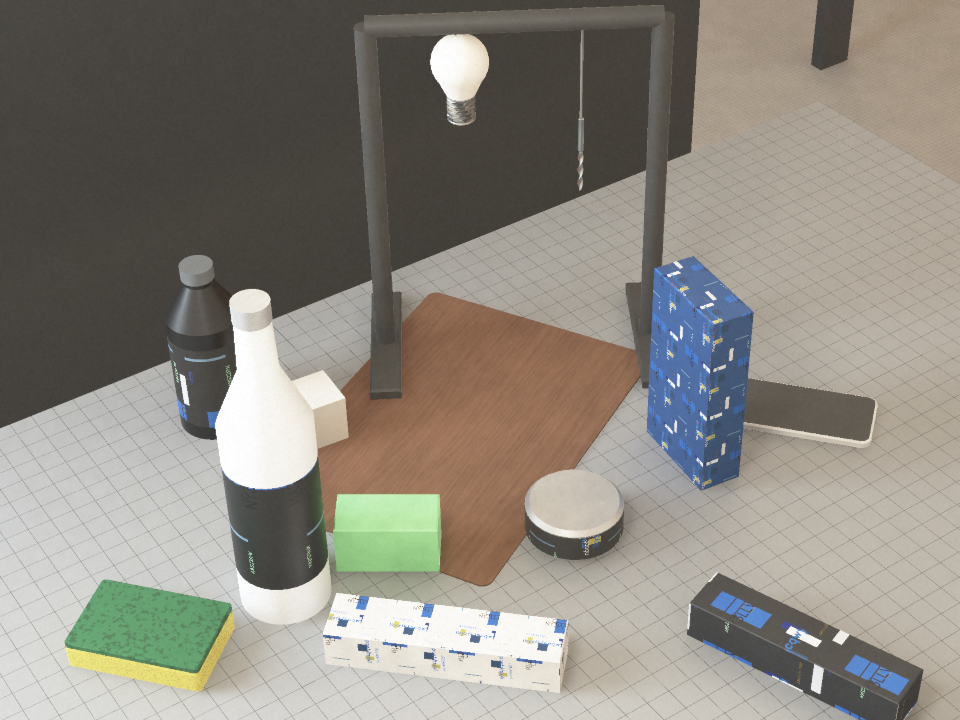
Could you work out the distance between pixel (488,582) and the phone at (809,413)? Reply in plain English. About 0.4 metres, straight-line.
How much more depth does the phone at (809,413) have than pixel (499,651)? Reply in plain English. Roughly 0.3 metres.
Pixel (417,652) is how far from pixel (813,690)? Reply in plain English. About 0.3 metres.
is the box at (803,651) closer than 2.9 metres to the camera yes
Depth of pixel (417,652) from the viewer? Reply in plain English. 1.4 metres, roughly.
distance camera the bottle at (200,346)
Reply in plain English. It's 1.6 metres away.
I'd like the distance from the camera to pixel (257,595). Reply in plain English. About 1.4 metres from the camera.
